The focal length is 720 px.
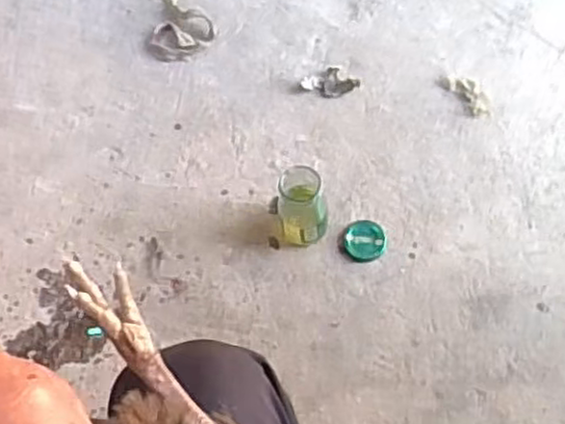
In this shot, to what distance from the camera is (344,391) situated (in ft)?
2.84

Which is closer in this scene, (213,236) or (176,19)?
(213,236)

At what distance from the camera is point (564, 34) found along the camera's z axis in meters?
1.04

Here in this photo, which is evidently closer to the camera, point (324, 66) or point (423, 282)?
point (423, 282)

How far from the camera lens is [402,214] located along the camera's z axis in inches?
37.19

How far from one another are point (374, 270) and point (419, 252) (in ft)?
0.20

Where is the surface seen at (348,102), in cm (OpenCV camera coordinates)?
(9.3, -15.0, 100.9)

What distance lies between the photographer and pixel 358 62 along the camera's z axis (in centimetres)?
103.2

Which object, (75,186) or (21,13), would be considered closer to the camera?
(75,186)

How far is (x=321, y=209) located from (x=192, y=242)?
0.18 meters

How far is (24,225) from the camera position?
3.144 feet

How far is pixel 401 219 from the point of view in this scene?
3.095 ft

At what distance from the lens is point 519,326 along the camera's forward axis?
885 mm

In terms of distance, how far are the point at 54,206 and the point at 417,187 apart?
48.5cm

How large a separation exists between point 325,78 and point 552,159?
0.33 meters

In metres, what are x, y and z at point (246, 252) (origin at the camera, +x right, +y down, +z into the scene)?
(-0.046, 0.054, 0.937)

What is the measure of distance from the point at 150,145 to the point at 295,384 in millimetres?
380

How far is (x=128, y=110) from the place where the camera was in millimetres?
1019

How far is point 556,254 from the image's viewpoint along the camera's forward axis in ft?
3.02

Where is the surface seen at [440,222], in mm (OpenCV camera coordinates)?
(208, 14, 943)

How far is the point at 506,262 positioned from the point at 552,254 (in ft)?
0.20
